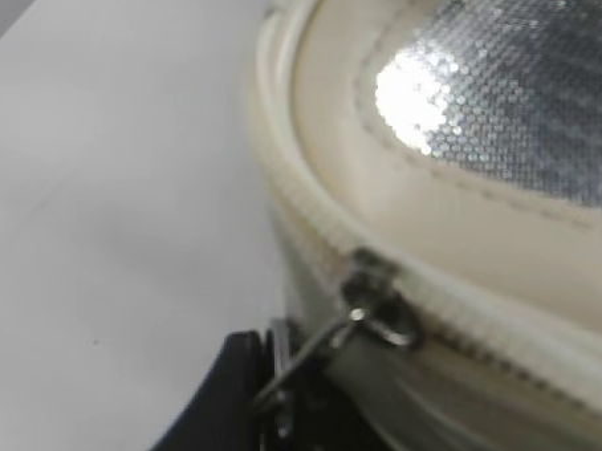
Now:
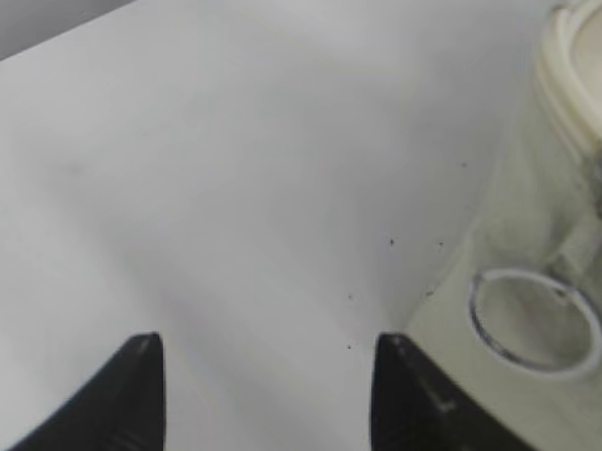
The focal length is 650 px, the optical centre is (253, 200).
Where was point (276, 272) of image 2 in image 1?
[187, 352]
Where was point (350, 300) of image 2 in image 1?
hidden
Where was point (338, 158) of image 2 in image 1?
[223, 180]
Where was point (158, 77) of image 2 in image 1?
[6, 158]
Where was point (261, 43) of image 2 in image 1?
[108, 71]
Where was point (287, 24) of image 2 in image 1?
[130, 37]
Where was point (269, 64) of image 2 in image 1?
[122, 94]
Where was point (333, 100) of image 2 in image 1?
[201, 110]
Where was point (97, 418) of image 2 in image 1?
on the gripper
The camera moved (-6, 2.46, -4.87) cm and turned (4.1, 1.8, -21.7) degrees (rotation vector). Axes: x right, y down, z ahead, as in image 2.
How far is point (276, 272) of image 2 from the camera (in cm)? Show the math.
Match in image 1: (187, 352)
Lens distortion: small
Corrected for the turn = (187, 352) rotated by (-4.1, -1.8, 21.7) degrees = (104, 362)
Disparity in x = 104 - 276 = -172 px
Pixels from centre = 104 - 253 = -149 px
Depth = (focal length · move right - pixels from centre · move ahead) / disparity = (650 · (-6) - (-149) · (-4.87)) / (-172) = (-3900 - 725.63) / (-172) = -4625.63 / (-172) = 26.9 cm
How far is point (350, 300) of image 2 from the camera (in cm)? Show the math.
Match in image 1: hidden, so can't triangulate
Estimated depth ≈ 26.0 cm
